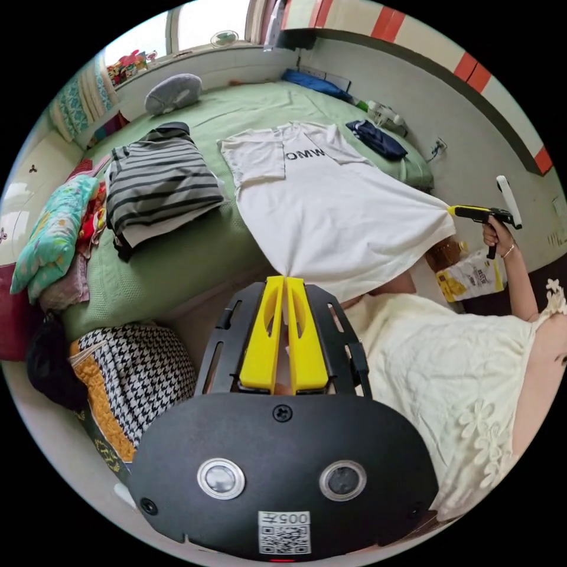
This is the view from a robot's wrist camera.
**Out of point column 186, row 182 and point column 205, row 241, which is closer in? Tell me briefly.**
Point column 186, row 182 is closest.

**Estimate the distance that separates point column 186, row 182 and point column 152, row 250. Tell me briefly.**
approx 213 mm

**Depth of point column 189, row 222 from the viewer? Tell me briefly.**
Maybe 405 mm.

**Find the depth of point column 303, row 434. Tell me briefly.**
Roughly 40 mm from the viewpoint.

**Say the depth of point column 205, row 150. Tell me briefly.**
Around 461 mm.

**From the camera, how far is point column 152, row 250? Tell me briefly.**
Approximately 368 mm.

